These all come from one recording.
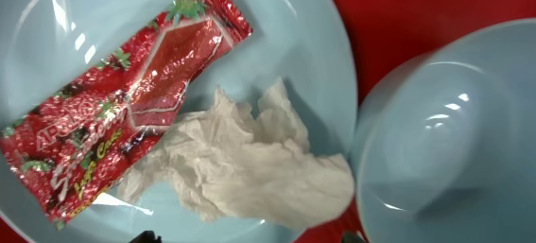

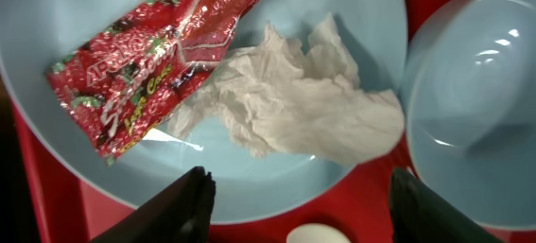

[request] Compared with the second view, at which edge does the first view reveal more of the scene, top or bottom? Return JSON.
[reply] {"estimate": "top"}
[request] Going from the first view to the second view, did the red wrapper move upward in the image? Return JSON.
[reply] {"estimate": "yes"}
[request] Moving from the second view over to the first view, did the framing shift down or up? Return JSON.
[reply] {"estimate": "up"}
